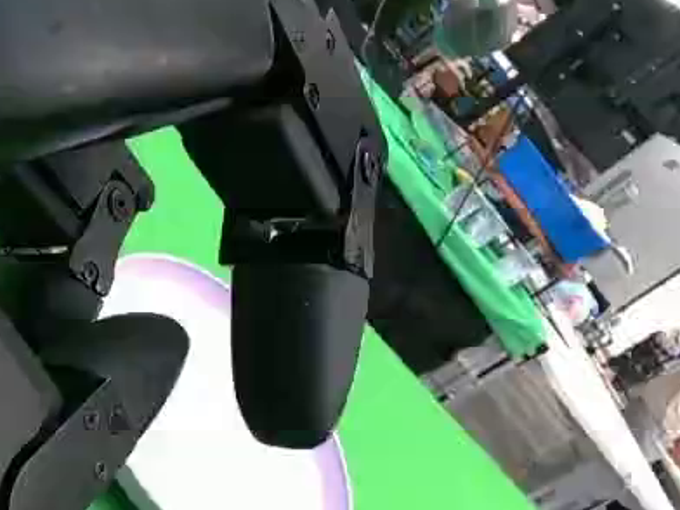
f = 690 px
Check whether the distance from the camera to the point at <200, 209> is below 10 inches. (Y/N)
N.
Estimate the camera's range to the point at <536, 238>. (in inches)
Maybe 47.3 inches.
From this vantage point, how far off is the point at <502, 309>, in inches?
I'd estimate 45.8 inches.
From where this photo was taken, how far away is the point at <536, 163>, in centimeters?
I'd estimate 118.2 centimeters.
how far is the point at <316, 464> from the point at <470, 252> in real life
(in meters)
Straight line: 0.763 meters.
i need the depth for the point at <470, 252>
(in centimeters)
The point at <470, 252> sits about 113.4 centimeters away.
